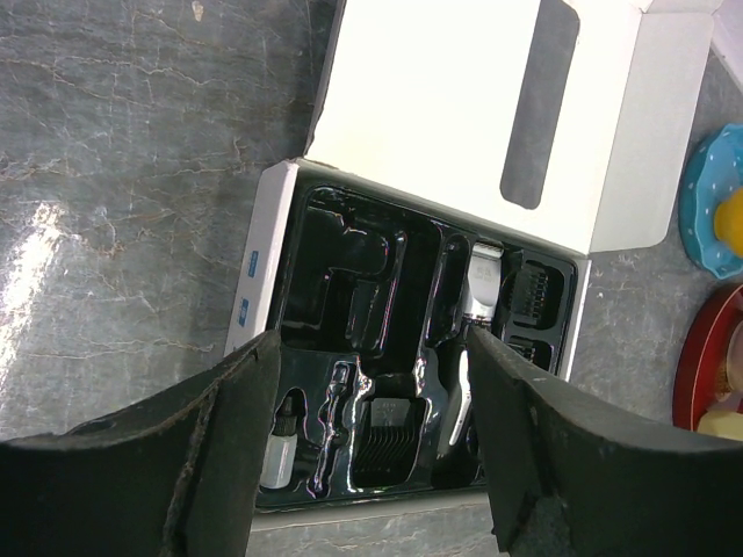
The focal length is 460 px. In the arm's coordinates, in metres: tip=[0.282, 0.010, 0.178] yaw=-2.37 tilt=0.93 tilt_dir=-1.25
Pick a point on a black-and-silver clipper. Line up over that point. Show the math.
Black-and-silver clipper: at (478, 308)
Where the gripper would land: (273, 302)
Offset right in the image ~ 0.159 m
Offset up in the image ~ -0.017 m
Image right, in the arm's axes = (cos(yaw), sin(yaw)) = (cos(-2.37), sin(-2.37)) = (-0.717, -0.697)
Image up, in the arm's axes = (-sin(yaw), cos(yaw)) = (0.697, -0.717)
Move = offset right * image right + offset up * image up = 0.159 * (-0.717, -0.697) + (-0.017) * (0.697, -0.717) = (-0.126, -0.099) m
Target = tip + move = (0.282, 0.010) + (-0.126, -0.099) = (0.156, -0.089) m
Length of the move = sqrt((-0.126)**2 + (-0.099)**2) = 0.160 m
Lined up before the move (within 0.02 m)? 0.160 >= 0.02, so no
